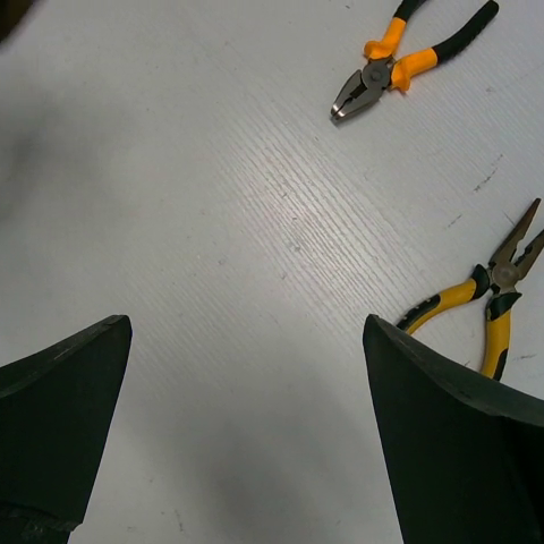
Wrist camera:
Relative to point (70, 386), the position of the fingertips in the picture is higher.
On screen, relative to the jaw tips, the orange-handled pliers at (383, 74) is higher.
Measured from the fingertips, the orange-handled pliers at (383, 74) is 10in away.
